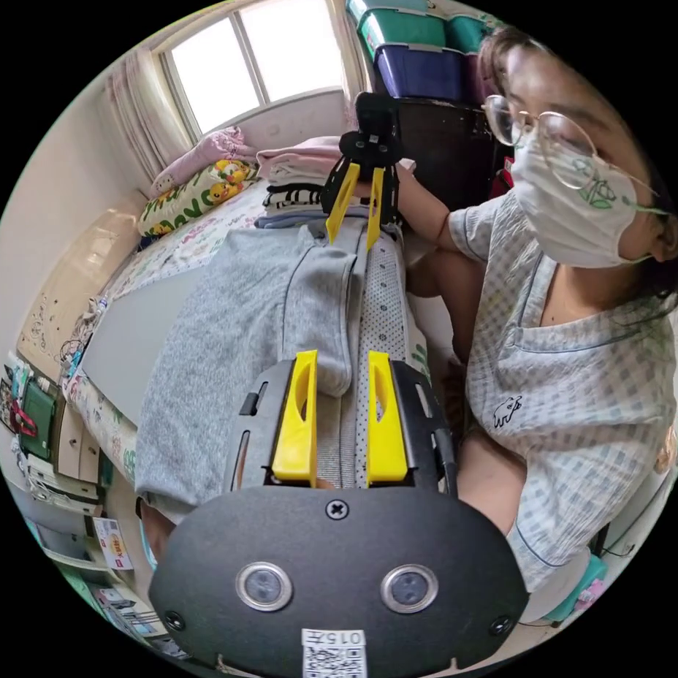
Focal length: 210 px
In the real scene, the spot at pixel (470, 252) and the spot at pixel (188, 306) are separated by 0.630 meters, point to point.
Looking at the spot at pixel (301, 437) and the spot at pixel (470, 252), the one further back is the spot at pixel (470, 252).
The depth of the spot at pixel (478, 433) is 0.379 meters.
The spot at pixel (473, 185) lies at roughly 0.807 meters from the camera.
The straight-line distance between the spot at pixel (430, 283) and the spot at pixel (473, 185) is 0.887 meters.
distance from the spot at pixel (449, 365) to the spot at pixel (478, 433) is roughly 0.340 meters
